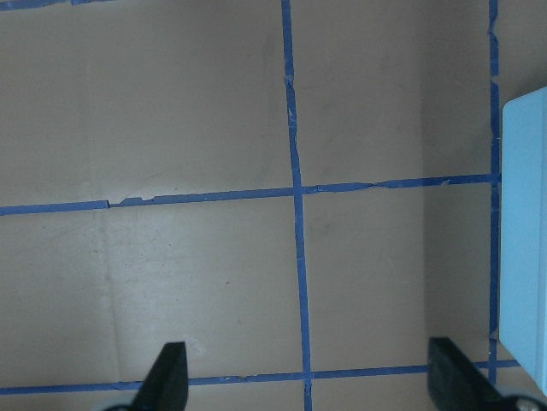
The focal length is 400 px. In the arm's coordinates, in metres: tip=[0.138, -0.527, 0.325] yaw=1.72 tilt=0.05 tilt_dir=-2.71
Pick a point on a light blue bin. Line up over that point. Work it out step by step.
Light blue bin: at (525, 214)
Where the gripper would land: (289, 235)
Gap right in the image ≈ 0.256 m
Gap up in the image ≈ 0.024 m
Image right, in the arm's axes = (cos(yaw), sin(yaw)) = (cos(1.72), sin(1.72)) = (-0.149, 0.989)
Image up, in the arm's axes = (-sin(yaw), cos(yaw)) = (-0.989, -0.149)
Move = gap right * image right + gap up * image up = 0.256 * (-0.149, 0.989) + 0.024 * (-0.989, -0.149) = (-0.062, 0.250) m
Target = tip + move = (0.138, -0.527) + (-0.062, 0.250) = (0.076, -0.277) m
Length of the move = sqrt((-0.062)^2 + 0.250^2) = 0.258 m
Lined up to begin with (within 0.02 m)? 0.258 >= 0.02, so no
